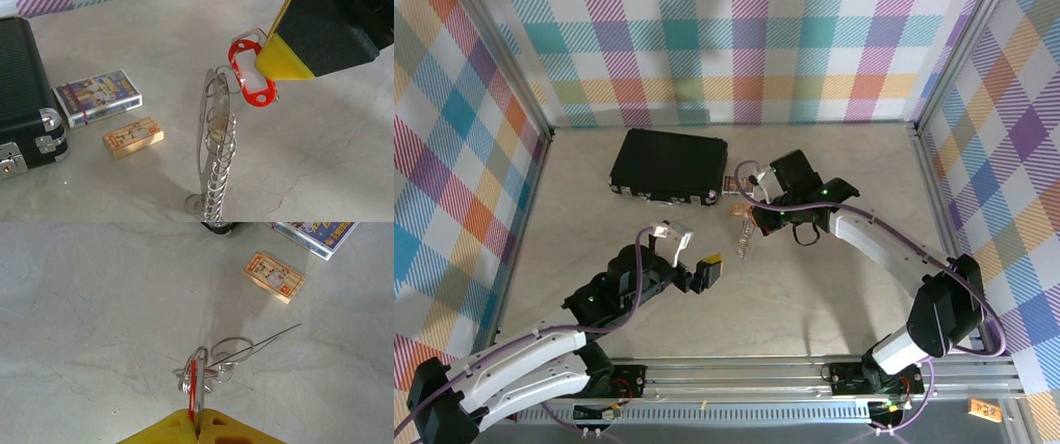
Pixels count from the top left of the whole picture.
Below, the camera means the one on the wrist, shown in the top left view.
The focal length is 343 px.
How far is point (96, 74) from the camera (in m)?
0.459
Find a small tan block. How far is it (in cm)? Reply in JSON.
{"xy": [131, 137], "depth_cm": 37.1}
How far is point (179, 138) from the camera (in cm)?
39.9
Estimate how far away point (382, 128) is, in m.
0.461
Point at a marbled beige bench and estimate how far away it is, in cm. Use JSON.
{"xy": [370, 170], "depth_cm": 40.5}
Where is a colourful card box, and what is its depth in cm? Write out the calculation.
Location: (96, 96)
Endpoints: (62, 108), (133, 85)
Apparent span = √((133 - 62)² + (108 - 85)²) = 75 px
Physical span ≈ 8.5 cm
Distance = focal length · physical span / apparent span = 343 · 8.5 / 75 = 38.9 cm
